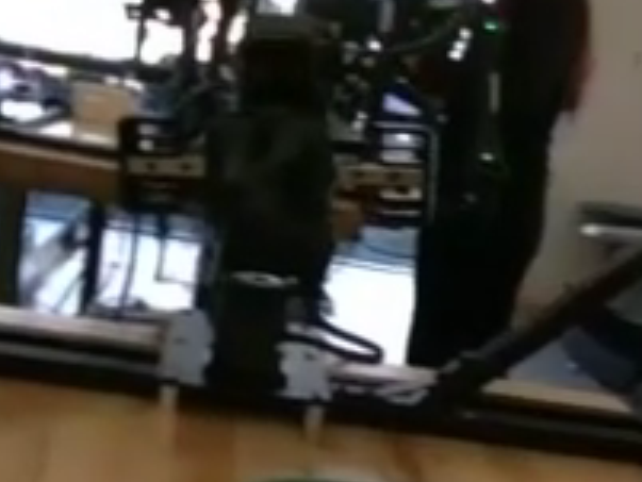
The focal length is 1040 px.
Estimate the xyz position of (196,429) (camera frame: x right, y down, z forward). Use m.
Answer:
(-0.086, 0.130, 0.701)

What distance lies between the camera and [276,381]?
0.76 m

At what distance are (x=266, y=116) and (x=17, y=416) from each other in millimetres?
260

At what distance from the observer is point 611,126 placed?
436.2 centimetres

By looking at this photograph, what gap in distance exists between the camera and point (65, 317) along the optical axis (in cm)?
87.8

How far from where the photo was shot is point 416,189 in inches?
24.28

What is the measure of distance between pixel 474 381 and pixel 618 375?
182.7 cm

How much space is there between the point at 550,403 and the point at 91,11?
3.65 m

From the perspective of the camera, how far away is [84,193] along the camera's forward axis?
196.2 centimetres

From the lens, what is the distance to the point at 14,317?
85.0 centimetres

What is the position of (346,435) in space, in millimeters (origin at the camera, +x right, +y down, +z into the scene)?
(18, 143, 746)

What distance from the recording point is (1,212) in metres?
2.03

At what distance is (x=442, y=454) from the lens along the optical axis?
73.5 cm

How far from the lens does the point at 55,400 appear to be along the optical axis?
712 mm

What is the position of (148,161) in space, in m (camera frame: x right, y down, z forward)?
(-0.101, -0.045, 0.621)
